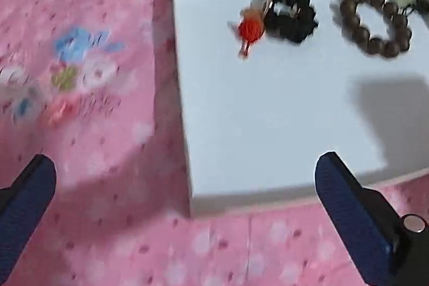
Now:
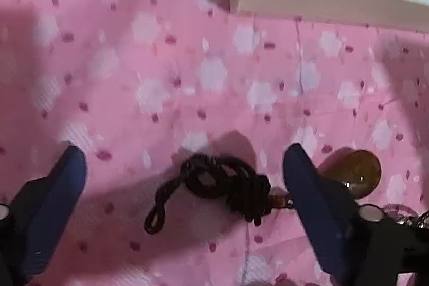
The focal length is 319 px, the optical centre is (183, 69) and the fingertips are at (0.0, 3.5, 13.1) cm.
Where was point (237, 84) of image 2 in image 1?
[195, 278]
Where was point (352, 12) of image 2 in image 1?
[303, 200]
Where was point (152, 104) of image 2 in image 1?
out of view
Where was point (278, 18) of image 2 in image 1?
[233, 218]
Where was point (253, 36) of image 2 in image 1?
[209, 239]
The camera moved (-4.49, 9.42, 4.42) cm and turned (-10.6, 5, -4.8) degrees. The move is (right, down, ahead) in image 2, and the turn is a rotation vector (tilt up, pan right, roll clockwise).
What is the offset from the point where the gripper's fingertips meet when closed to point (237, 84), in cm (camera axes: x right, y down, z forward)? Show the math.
Match in image 1: (195, 278)
Lens distortion: too large to triangulate
Depth by eye ≈ 15.1 cm
Right of the camera = (x - centre x) × depth / focal length = (237 - 183) × 15.1 / 319 = 2.6 cm
Down from the camera = (y - centre y) × depth / focal length = (84 - 69) × 15.1 / 319 = 0.7 cm
Offset = (right, down, depth) - fingertips = (2.6, 0.7, 15.1) - (0.0, 3.5, 13.1) = (2.6, -2.8, 2.0) cm
Between the fingers? no
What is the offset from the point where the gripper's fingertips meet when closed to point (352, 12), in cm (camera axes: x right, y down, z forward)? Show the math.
Match in image 1: (303, 200)
Lens distortion: too large to triangulate
Depth by eye ≈ 16.7 cm
Right of the camera ≈ 10.0 cm
Down from the camera ≈ -3.4 cm
Offset = (right, down, depth) - fingertips = (10.0, -3.4, 16.7) - (0.0, 3.5, 13.1) = (10.0, -6.9, 3.6) cm
Between the fingers? no
